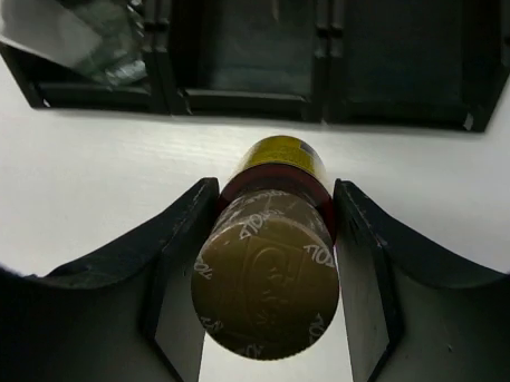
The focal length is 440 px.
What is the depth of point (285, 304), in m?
0.082
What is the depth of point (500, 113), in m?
0.354
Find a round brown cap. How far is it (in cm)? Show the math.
Pixel: (265, 276)
Edges: (192, 291), (334, 261)
Apparent size = sqrt((334 - 192)^2 + (291 - 261)^2) = 145 px
Physical size ≈ 2.8 cm
Distance = focal length * physical size / apparent size = 440 * 2.8 / 145 = 8.5 cm
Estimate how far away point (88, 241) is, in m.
0.373
